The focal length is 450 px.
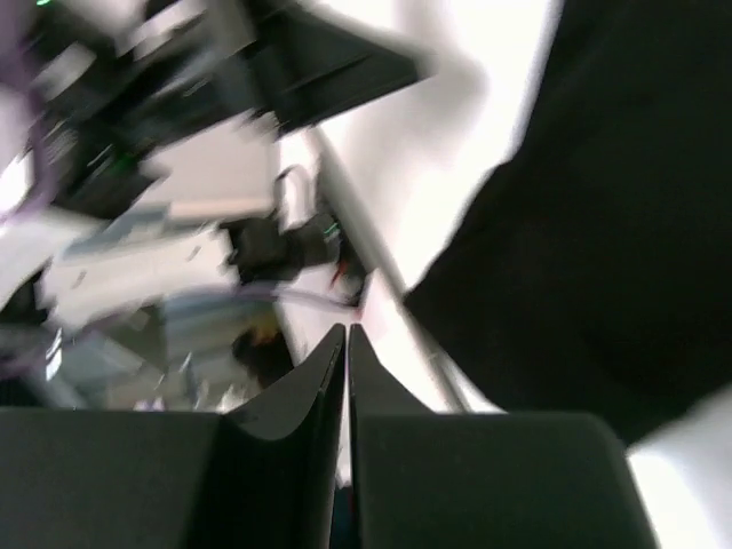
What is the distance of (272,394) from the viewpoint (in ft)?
0.290

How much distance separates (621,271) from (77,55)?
0.306 meters

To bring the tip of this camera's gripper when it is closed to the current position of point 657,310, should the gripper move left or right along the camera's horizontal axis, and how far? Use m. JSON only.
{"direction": "right", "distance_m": 0.136}

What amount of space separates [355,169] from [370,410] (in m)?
0.442

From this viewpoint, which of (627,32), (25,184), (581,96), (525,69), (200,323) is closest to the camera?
(627,32)

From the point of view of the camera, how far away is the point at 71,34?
238mm

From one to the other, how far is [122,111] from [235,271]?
9.94 inches

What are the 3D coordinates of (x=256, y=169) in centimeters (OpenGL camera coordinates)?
(-21.5, 21.9, -87.7)

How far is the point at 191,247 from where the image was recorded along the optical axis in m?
0.514

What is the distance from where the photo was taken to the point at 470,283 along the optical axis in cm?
30.8

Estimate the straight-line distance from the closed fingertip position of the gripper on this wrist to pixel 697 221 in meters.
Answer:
0.145

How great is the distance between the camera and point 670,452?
215 mm

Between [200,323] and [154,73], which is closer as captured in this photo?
[154,73]

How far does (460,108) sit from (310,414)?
0.278 m

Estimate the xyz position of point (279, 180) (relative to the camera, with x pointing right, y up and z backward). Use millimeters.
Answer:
(-156, 182, -804)

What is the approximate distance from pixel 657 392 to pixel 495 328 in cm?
10.5

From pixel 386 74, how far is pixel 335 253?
0.344 meters

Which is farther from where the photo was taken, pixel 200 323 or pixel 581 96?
pixel 200 323

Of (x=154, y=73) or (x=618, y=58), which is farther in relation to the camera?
(x=154, y=73)

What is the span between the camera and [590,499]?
3.0 centimetres

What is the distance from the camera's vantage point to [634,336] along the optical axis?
0.210m

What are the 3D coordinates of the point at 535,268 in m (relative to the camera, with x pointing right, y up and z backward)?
(0.099, 0.008, -0.262)

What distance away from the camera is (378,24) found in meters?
0.379

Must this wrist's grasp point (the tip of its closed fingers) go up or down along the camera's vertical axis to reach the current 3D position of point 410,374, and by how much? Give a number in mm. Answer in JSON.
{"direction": "down", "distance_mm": 83}

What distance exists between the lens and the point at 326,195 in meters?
0.603

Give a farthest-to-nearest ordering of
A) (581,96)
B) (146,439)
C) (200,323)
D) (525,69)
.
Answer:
(200,323) → (525,69) → (581,96) → (146,439)

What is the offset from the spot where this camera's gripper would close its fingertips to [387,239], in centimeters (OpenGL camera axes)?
(2.8, 5.9, -31.2)
